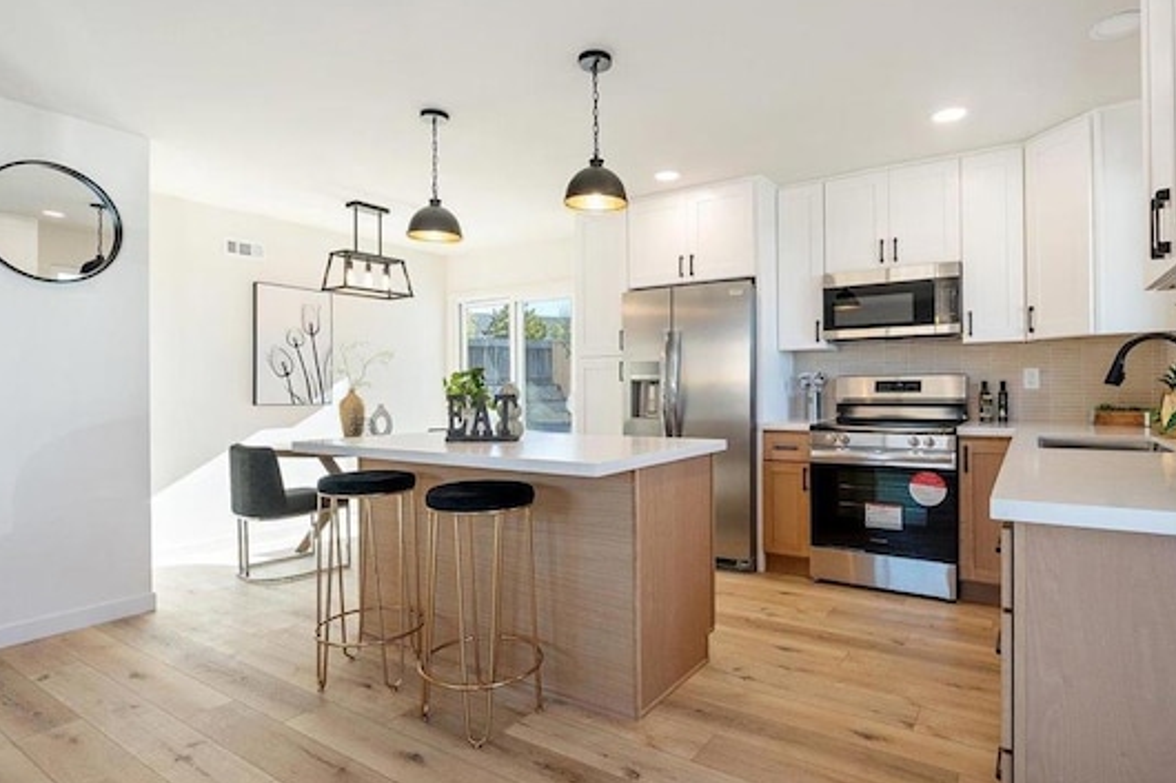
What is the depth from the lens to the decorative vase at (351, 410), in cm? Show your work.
Edge pixels: (350, 388), (353, 437)
Physical span across the view ≈ 26.5 cm
Span in pixels = √((353 - 350)² + (437 - 388)²) = 49 px
Focal length ≈ 650 px
Depth = focal length · physical span / span in pixels = 650 · 26.5 / 49 = 351.5 cm
